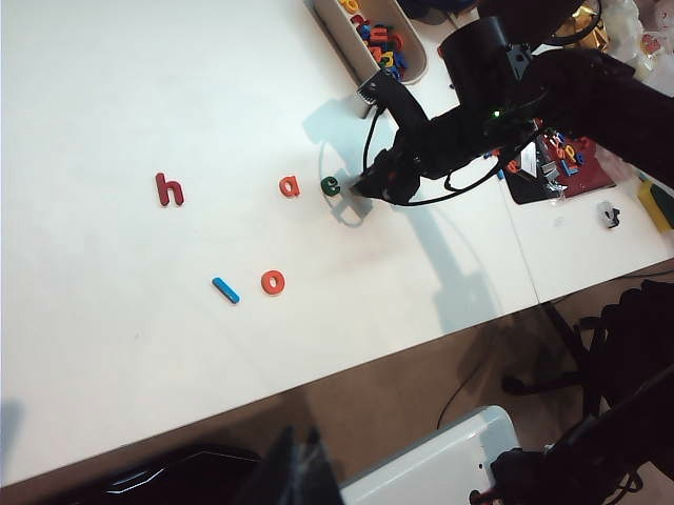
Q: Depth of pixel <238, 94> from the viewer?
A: 21.1 inches.
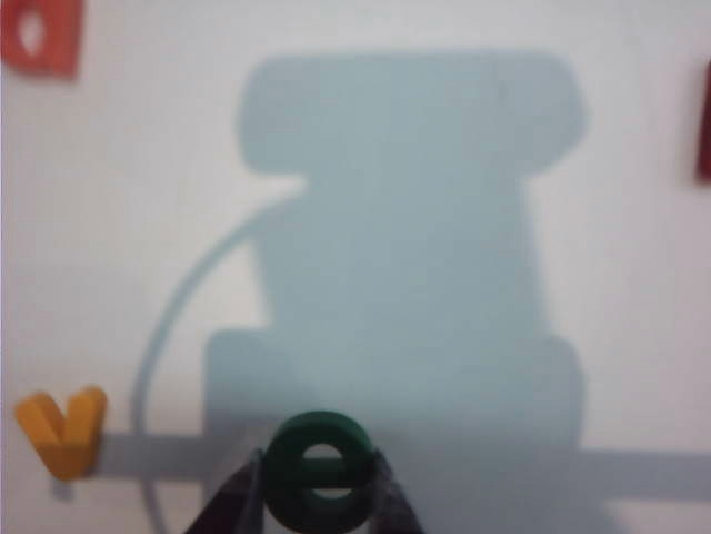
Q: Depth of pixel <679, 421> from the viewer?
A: 5.0 inches.
